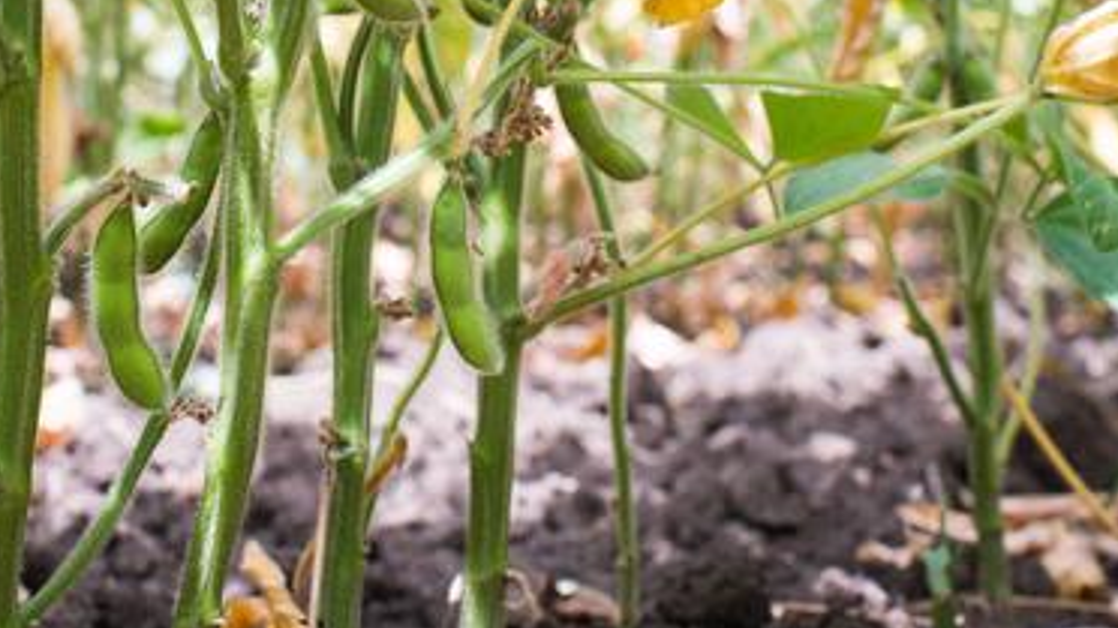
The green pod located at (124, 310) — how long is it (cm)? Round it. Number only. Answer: 4
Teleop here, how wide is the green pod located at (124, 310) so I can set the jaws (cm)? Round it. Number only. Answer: 1
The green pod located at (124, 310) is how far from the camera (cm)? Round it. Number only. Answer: 66
